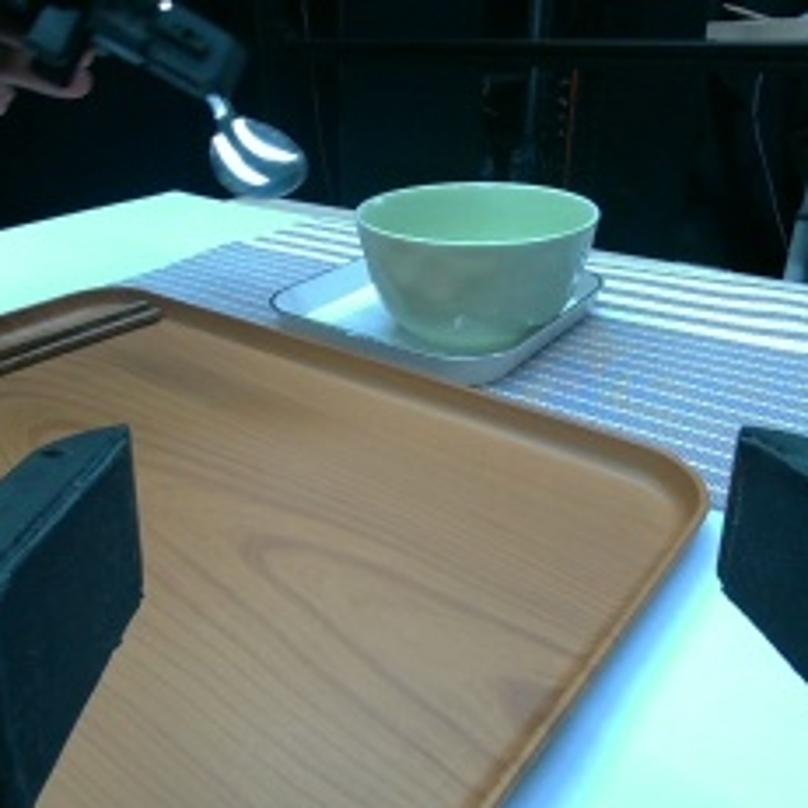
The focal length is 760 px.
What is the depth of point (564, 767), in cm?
18.0
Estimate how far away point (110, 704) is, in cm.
19.5
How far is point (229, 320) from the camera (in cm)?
41.2
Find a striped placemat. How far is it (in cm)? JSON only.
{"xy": [704, 355], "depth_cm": 37.3}
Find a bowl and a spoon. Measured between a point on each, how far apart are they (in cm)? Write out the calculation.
Bowl: at (477, 246), depth ~ 32.7 cm
Spoon: at (260, 166), depth ~ 33.3 cm
Offset across the image ~ 10.1 cm
Depth offset = 33.3 - 32.7 = 0.6 cm
Straight-line distance = sqrt(offset across the image**2 + depth offset**2) = sqrt(10.1**2 + 0.6**2) = 10.1 cm
